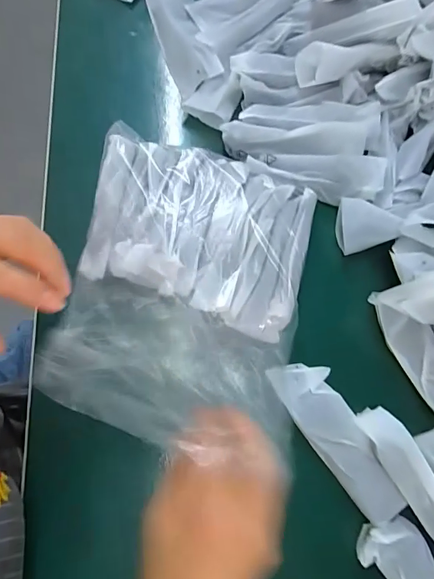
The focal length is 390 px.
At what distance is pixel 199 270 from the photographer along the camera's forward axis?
1.218 ft

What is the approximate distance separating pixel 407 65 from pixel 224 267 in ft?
0.97

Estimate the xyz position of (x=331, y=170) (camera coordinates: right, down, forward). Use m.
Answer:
(0.118, -0.123, 0.405)

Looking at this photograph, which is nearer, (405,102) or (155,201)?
(155,201)

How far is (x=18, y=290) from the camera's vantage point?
0.23m

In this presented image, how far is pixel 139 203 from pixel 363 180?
0.23 metres

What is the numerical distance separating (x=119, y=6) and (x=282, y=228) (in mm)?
360

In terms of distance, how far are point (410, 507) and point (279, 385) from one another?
0.15 m

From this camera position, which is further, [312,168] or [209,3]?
[209,3]

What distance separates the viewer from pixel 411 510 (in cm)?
33.4

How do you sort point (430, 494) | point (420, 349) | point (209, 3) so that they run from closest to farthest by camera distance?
point (430, 494), point (420, 349), point (209, 3)

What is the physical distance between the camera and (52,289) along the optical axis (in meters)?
0.24

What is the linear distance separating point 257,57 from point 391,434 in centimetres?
41.1

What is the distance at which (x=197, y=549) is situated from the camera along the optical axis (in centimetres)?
22.6

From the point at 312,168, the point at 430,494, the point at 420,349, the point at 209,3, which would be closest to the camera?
the point at 430,494

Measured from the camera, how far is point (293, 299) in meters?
0.36

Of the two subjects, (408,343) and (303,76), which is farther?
(303,76)

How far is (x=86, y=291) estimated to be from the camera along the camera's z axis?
37.3 cm

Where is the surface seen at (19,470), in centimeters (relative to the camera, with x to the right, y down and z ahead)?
(-18.2, 16.6, 36.2)

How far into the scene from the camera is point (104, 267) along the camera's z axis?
1.191ft

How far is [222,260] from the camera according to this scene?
0.36 meters

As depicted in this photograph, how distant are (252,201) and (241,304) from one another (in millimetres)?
100

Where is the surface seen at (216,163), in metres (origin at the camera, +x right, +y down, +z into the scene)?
(0.000, -0.127, 0.396)
